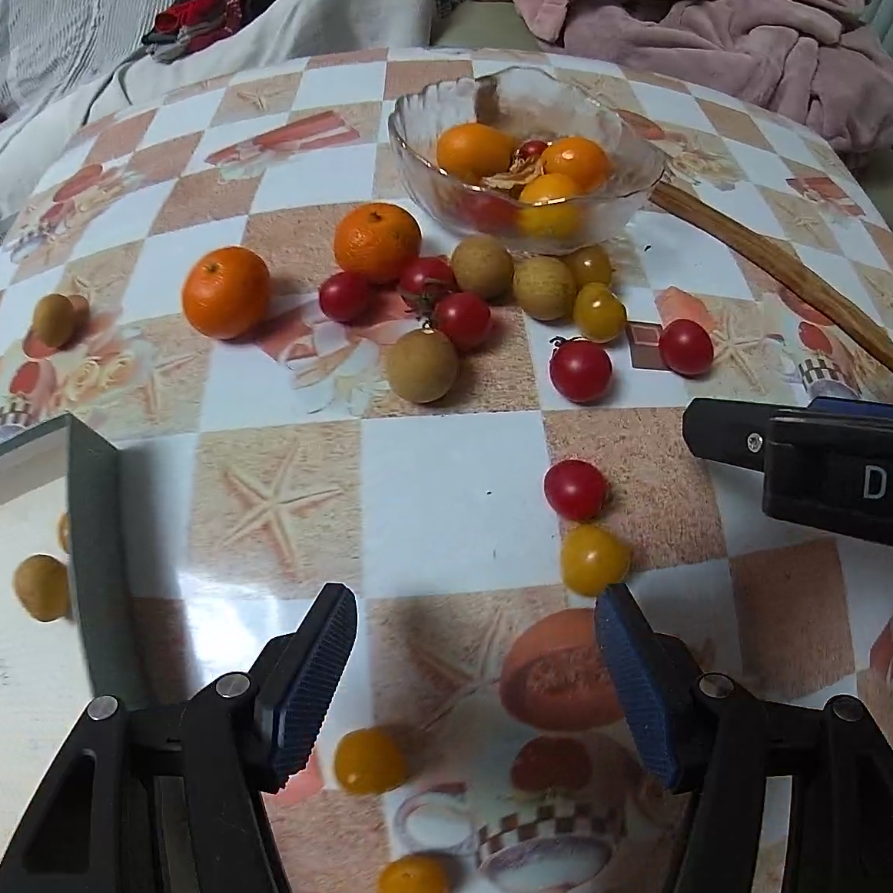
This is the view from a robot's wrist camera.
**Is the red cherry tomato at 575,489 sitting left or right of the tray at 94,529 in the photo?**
right

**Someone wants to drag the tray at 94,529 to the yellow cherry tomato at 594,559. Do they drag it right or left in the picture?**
right

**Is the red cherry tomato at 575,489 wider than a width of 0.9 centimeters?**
yes

